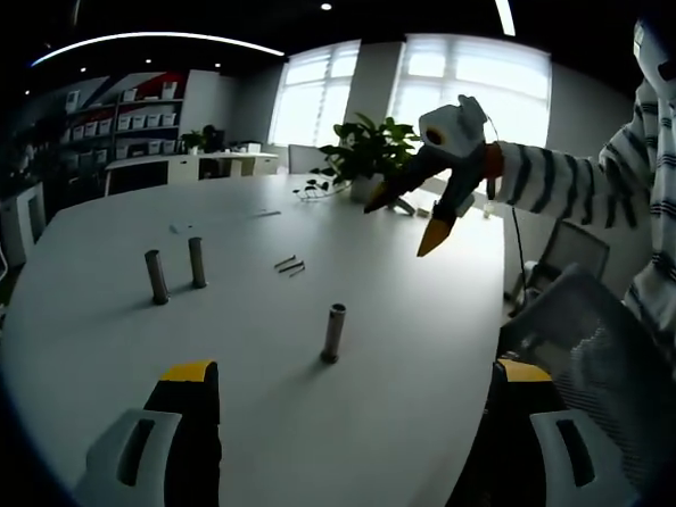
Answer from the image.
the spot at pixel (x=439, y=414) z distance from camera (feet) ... 0.6
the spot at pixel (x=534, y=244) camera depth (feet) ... 5.8
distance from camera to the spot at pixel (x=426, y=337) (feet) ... 0.9
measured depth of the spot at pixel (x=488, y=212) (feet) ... 4.6
